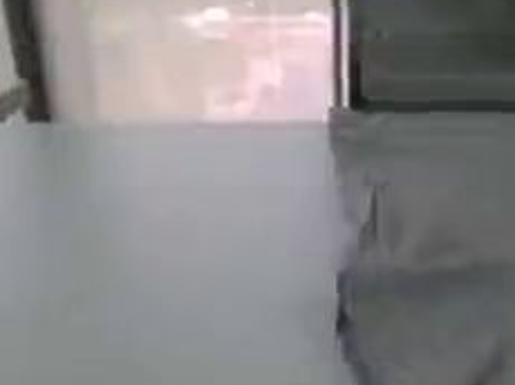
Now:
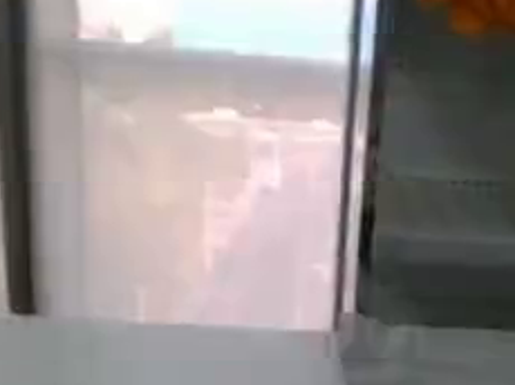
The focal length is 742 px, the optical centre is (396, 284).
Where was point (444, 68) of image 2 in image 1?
out of view
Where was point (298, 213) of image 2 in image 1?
[295, 81]
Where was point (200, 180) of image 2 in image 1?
[200, 55]
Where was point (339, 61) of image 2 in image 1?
out of view
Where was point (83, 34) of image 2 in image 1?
out of view
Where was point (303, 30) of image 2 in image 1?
out of view
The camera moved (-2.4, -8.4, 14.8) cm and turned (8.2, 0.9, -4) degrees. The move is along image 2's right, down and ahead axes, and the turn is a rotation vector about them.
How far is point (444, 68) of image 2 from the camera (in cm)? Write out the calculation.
In image 1: out of view, so can't triangulate
Depth by eye ~ 133.8 cm
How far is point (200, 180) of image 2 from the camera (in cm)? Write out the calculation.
In image 1: (200, 55)
Lens distortion: small
Corrected for the turn = (200, 55) rotated by (-8.2, -0.9, 4) degrees = (207, 153)
Parallax in y = 153 - 180 = -27 px
Pixels from centre = 153 - 284 = -131 px
Depth = (focal length * move down - pixels from centre * move ahead) / parallax = (742 * (-8.4) - (-131) * 14.8) / (-27) = (-6232.8 - (-1938.8)) / (-27) = -4294 / (-27) = 159.0 cm
